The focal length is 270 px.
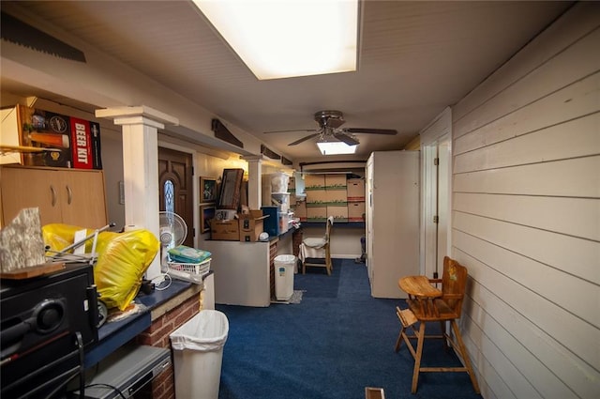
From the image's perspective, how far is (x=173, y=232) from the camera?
7.05 feet

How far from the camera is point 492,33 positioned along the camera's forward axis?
1.35m

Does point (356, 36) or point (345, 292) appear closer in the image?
point (356, 36)

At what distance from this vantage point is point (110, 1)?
42.4 inches

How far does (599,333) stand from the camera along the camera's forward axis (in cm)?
104

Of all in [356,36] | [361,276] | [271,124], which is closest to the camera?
[356,36]

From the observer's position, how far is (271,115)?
109 inches

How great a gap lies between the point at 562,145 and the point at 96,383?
2.32 metres

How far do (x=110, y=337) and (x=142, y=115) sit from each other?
4.17 ft

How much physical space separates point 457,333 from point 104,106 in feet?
9.72

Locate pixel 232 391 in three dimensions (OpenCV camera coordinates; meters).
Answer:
(-0.50, 1.41, 2.00)

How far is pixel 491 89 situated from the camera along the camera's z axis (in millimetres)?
1839

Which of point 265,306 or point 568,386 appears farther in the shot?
point 265,306

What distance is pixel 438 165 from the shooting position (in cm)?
318

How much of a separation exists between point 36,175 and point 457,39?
2446 millimetres

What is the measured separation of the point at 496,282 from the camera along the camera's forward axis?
1774mm

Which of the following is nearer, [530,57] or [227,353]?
[530,57]

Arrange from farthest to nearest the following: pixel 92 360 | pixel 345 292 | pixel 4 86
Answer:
1. pixel 345 292
2. pixel 4 86
3. pixel 92 360

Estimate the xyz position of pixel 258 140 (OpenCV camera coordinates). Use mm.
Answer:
(-600, -850, 3932)

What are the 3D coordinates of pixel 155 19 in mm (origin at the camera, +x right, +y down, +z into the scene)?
(-634, -787, 1195)

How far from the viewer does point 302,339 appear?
2701 mm

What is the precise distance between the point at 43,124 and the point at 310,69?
1654 mm

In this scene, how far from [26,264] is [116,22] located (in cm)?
105
